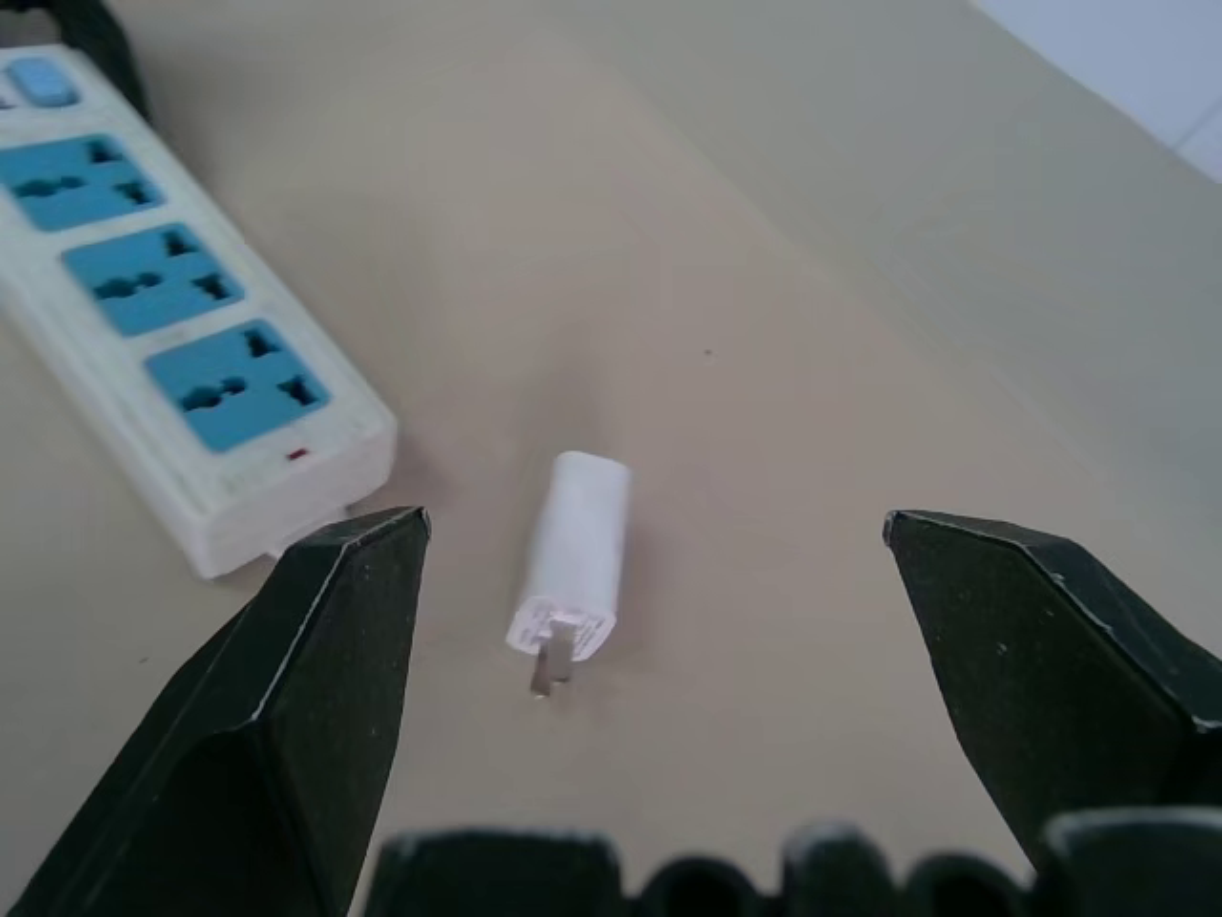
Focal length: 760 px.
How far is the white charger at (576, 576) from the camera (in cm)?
20.0
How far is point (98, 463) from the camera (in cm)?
21.0
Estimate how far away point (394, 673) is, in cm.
8.8
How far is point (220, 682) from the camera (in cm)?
6.0
